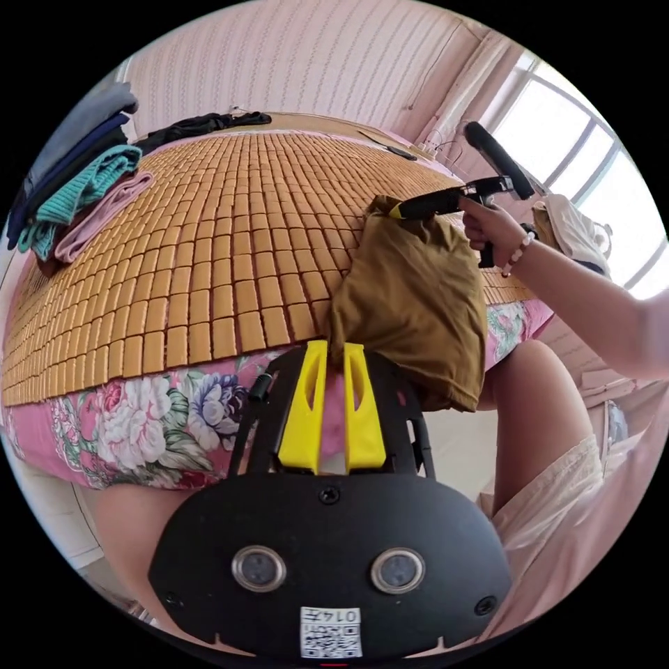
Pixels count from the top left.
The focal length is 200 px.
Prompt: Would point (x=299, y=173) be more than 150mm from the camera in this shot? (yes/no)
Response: yes

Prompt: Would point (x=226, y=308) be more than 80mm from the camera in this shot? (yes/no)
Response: yes

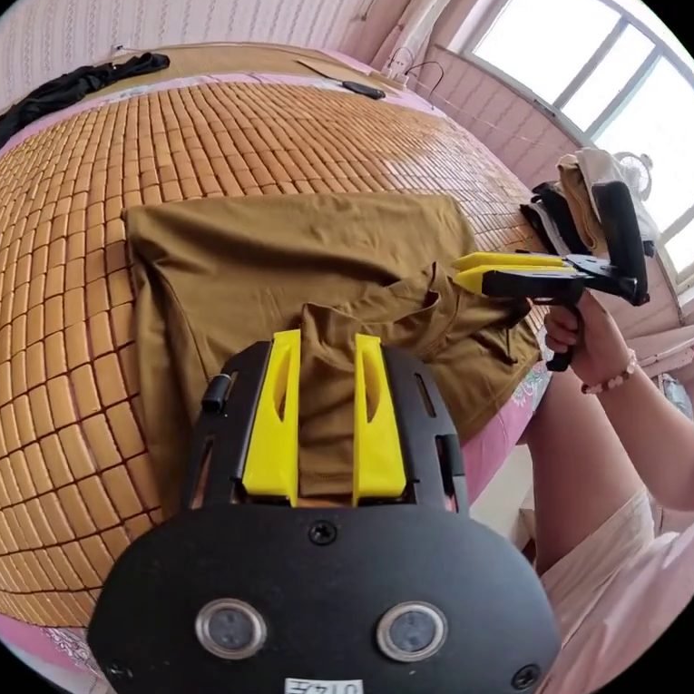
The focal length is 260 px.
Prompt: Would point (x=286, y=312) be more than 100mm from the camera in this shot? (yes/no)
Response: yes

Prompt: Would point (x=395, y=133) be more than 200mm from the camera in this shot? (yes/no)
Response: yes

